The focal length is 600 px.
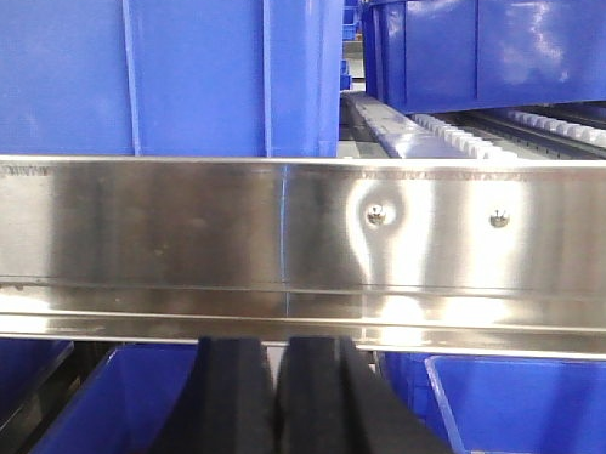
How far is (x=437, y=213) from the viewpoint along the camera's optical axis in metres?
0.292

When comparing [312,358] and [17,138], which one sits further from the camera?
[17,138]

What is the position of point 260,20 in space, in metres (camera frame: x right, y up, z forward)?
(-0.020, 0.098, 0.283)

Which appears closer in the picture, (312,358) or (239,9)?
(312,358)

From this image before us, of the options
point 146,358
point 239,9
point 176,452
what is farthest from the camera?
point 146,358

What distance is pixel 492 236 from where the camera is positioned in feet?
0.968

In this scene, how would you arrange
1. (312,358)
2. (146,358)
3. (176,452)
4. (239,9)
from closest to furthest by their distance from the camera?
(176,452) → (312,358) → (239,9) → (146,358)

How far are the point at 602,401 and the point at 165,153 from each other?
0.884 metres

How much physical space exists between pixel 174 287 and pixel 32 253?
0.250ft

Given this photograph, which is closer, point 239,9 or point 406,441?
point 406,441

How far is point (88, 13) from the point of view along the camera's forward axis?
0.285 meters

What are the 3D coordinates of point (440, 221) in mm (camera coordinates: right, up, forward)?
(66, 3, 294)

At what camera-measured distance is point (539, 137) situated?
764 millimetres

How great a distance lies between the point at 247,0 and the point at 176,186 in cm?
9.5

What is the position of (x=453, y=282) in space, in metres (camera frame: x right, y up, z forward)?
(0.074, -0.027, 0.304)

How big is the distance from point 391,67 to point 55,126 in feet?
2.121

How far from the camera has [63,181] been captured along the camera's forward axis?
295 mm

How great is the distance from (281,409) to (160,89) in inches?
9.32

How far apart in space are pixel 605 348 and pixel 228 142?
0.717 feet

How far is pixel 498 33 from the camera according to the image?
855mm

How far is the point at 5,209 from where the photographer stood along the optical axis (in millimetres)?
301

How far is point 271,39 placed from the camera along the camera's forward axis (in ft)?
0.937

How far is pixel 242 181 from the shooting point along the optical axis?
290 mm
